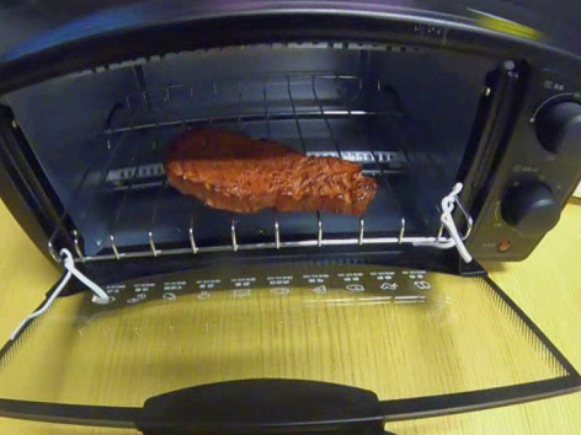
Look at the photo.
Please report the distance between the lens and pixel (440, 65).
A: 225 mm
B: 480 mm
A: 225 mm
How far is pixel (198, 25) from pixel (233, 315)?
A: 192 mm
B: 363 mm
A: 192 mm
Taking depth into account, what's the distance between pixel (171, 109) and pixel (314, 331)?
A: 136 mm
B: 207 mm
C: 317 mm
C: 317 mm
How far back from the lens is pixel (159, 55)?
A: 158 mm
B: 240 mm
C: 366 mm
A: 158 mm
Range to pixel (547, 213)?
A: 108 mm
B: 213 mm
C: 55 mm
B: 213 mm
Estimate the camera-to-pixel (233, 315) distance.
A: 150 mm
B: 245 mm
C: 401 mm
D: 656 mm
B: 245 mm
